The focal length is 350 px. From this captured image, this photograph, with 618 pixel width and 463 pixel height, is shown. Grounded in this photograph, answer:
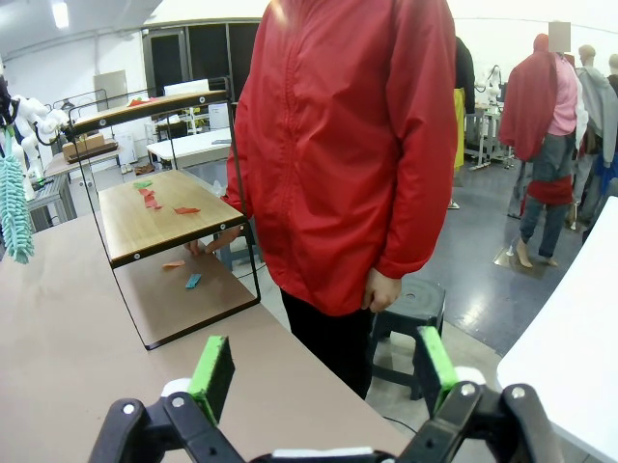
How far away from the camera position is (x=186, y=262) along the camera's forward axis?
71.3 centimetres

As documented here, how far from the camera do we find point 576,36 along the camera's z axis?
155.8 centimetres

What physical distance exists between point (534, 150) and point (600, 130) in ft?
3.279

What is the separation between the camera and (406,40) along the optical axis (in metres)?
0.408

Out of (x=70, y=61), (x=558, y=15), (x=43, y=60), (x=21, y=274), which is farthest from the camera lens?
(x=70, y=61)

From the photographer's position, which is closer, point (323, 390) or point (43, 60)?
point (323, 390)

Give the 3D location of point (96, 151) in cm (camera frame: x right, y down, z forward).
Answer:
(-147.9, -62.1, 204.3)

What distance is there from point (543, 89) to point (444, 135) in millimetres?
1747

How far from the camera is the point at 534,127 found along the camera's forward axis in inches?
64.56

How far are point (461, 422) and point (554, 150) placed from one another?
2178 millimetres

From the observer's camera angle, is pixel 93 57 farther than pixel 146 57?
No

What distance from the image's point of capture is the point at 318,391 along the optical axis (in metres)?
0.412

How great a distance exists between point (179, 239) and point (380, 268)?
1.046 feet

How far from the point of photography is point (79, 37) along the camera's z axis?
171.12 inches

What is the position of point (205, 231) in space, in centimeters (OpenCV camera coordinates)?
(-14.7, -1.3, 47.5)

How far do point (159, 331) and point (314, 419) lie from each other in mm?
296

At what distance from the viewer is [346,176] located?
1.688 feet

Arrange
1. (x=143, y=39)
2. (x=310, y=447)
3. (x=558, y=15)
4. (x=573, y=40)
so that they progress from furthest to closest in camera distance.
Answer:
1. (x=143, y=39)
2. (x=558, y=15)
3. (x=573, y=40)
4. (x=310, y=447)

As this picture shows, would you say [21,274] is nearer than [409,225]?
No

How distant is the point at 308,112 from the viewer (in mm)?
506

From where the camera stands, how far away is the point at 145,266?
707 millimetres

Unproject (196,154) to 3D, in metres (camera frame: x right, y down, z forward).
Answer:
(-0.614, -0.471, 1.787)

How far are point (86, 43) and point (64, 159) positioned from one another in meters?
4.205
